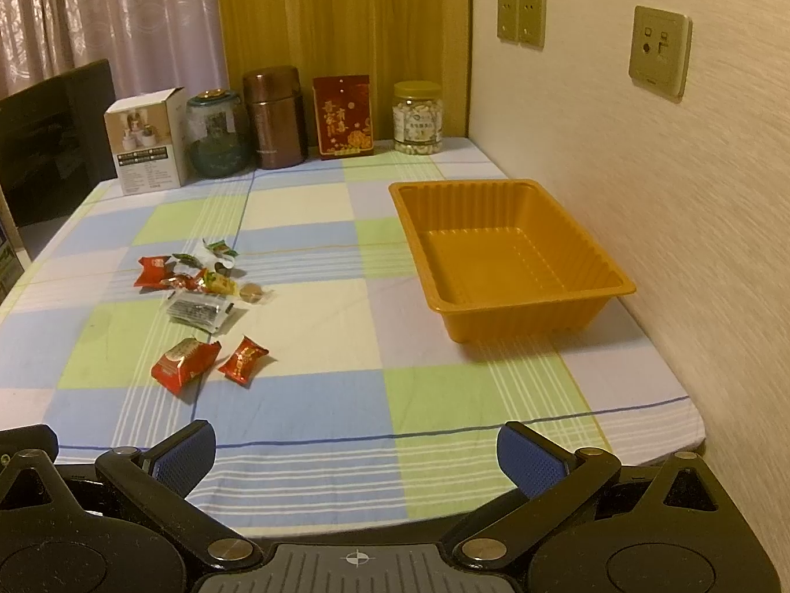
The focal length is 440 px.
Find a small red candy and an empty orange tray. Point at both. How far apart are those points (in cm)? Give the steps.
Small red candy: at (243, 359), depth ≈ 39.3 cm
Empty orange tray: at (509, 262), depth ≈ 51.8 cm
Gap in the image plane ≈ 31.5 cm
Depth gap = 51.8 - 39.3 = 12.5 cm
Distance = √(gap in the image plane² + depth gap²) = √(31.5² + 12.5²) = 33.9 cm
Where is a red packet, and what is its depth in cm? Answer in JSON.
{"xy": [184, 363], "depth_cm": 38.0}
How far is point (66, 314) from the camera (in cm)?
48.6
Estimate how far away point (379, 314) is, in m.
0.456
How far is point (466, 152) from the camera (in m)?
0.821
